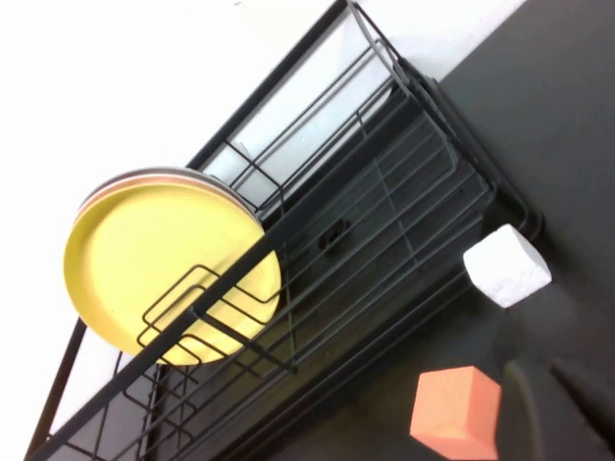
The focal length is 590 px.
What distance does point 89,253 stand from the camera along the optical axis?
532mm

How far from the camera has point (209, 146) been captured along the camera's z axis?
662mm

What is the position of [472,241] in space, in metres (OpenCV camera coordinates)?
(0.114, 0.008, 0.415)

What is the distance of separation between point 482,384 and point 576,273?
3.68 inches

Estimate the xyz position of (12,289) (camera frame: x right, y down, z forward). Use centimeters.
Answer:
(-36.2, 7.3, 73.4)

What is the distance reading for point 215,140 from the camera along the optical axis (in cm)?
65.9

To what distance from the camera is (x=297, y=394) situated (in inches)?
18.20

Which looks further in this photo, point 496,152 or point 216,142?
point 216,142

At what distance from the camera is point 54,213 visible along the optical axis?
687 mm

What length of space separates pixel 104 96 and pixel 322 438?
412 mm

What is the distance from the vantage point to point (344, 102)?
2.187ft

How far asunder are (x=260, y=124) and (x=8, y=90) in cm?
25.7

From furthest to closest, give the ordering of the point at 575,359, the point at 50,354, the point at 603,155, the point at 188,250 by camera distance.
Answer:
the point at 50,354 → the point at 188,250 → the point at 603,155 → the point at 575,359

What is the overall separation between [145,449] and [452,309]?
34.3 cm

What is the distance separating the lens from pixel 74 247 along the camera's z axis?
1.691 ft

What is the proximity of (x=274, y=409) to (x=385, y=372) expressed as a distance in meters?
0.101

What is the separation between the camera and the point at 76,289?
1.766ft

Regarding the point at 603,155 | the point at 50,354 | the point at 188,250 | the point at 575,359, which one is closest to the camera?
the point at 575,359

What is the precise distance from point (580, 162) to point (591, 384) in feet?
1.134

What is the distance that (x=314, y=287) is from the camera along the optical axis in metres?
0.487

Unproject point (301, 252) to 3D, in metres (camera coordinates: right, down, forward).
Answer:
(-0.006, 0.022, 0.594)

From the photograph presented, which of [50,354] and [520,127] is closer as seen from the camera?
[520,127]

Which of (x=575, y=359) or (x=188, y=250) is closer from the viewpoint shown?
(x=575, y=359)
